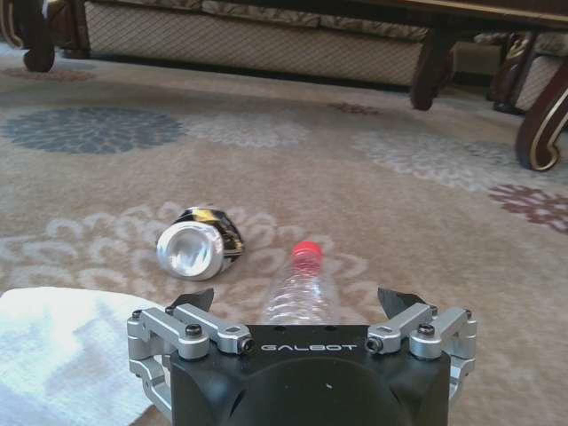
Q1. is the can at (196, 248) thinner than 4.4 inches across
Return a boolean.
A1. True

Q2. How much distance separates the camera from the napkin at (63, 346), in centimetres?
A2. Roughly 24.1 centimetres.

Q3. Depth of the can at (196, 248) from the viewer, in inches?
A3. Maybe 13.7 inches.

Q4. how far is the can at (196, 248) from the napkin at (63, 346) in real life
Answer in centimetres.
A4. Just about 13.9 centimetres.

